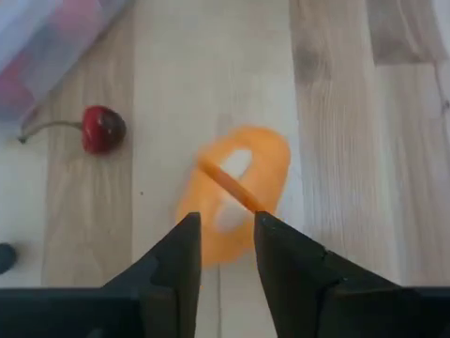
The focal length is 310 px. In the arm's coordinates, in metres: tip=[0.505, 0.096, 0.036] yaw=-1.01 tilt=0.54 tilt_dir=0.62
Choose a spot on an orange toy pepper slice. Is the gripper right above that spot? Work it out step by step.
Orange toy pepper slice: at (240, 183)
Where the gripper would land: (227, 223)
Gap right in the picture ≈ 0.005 m
Gap up in the picture ≈ 0.016 m
Picture right, in the arm's axes = (cos(yaw), sin(yaw)) = (cos(-1.01), sin(-1.01)) = (0.532, -0.847)
Picture up, in the arm's axes = (-sin(yaw), cos(yaw)) = (0.847, 0.532)
Move = gap right * picture right + gap up * picture up = 0.005 * (0.532, -0.847) + 0.016 * (0.847, 0.532) = (0.016, 0.004) m
New position = tip + move = (0.505, 0.096) + (0.016, 0.004) = (0.521, 0.100) m
Length of the move = sqrt(0.016^2 + 0.004^2) = 0.016 m
Lined up (within 0.02 m)? 0.016 < 0.02, so yes
